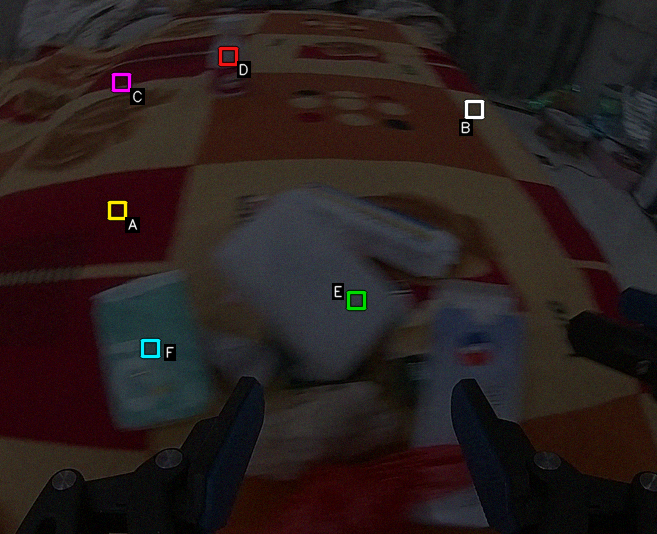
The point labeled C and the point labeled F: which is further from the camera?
the point labeled C
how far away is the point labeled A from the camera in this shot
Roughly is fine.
Maybe 29 centimetres.
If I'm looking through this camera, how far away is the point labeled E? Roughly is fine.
Roughly 19 centimetres.
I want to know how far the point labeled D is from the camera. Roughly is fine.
Around 41 centimetres.
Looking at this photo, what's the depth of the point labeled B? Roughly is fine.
It's roughly 51 centimetres from the lens.
